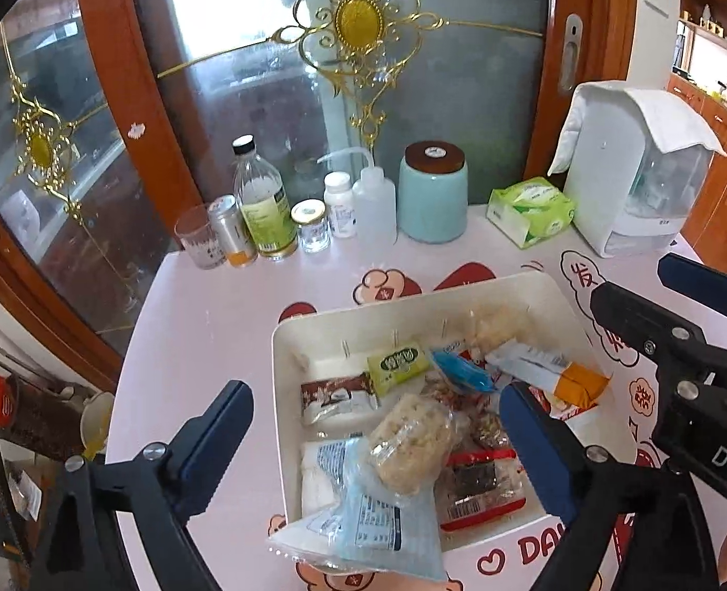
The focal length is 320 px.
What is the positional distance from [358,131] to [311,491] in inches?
18.96

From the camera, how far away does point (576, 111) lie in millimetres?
363

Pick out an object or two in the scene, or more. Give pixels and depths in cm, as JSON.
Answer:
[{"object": "white tray", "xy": [290, 340], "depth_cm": 34.0}, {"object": "pale blue-and-white packet", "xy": [369, 529], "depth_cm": 17.5}]

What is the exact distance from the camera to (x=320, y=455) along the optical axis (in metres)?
0.257

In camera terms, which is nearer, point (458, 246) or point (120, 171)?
point (458, 246)

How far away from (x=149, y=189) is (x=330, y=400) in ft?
1.491

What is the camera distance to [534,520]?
0.182 meters

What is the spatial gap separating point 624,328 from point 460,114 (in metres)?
0.480

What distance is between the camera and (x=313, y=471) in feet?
0.809

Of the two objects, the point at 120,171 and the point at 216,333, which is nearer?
the point at 216,333

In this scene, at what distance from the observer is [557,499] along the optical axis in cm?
6.2

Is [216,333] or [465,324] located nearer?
[465,324]

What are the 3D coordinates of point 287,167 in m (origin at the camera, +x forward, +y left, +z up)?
(0.492, 0.125, 0.208)

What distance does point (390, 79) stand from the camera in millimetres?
398

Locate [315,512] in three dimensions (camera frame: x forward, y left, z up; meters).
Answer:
(0.208, 0.038, -0.167)

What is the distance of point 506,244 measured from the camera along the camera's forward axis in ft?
1.593

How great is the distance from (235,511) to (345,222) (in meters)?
0.426

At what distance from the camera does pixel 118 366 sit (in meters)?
0.938
